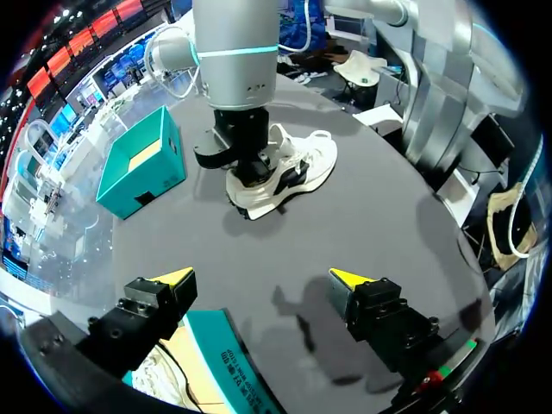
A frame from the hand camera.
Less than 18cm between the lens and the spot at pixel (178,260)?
no
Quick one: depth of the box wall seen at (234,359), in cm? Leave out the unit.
22.8
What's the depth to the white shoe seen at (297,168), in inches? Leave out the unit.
14.8
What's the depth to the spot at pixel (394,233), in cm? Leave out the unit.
33.9
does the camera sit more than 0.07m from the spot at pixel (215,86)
yes
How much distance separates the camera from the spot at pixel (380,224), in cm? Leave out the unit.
35.6
